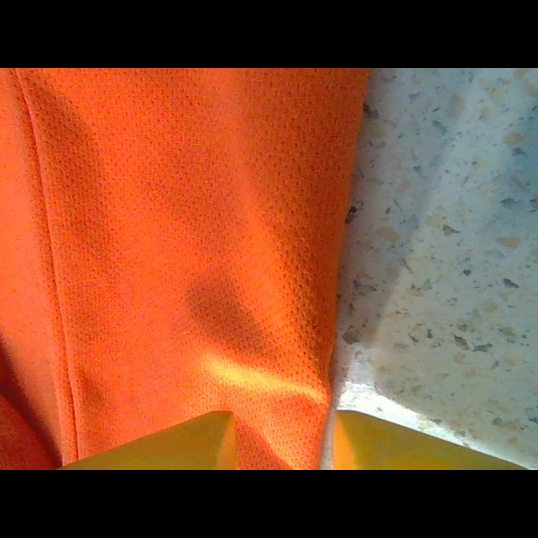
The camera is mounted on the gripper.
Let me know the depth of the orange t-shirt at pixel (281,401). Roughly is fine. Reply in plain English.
0.11 metres from the camera.
